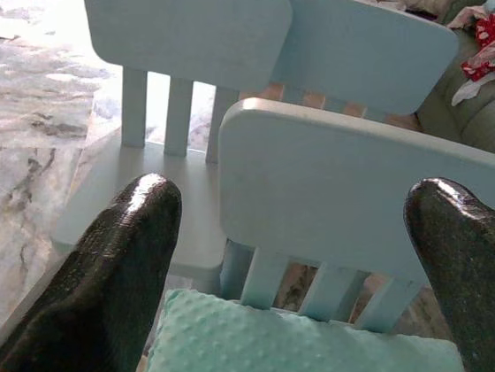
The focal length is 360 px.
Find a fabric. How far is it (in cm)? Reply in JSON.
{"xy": [212, 338], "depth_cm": 44.3}
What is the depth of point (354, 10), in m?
0.65
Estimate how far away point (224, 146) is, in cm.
36.4
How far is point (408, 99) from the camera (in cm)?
73.1
